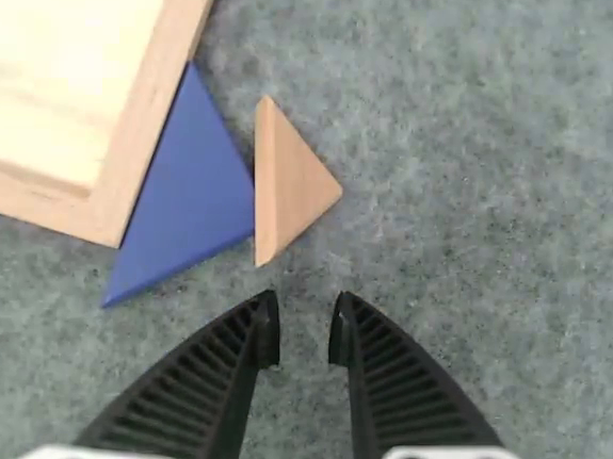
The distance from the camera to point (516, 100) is 0.15 metres.
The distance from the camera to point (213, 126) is 0.13 metres.
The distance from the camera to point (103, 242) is 0.12 metres.
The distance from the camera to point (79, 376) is 0.13 metres.
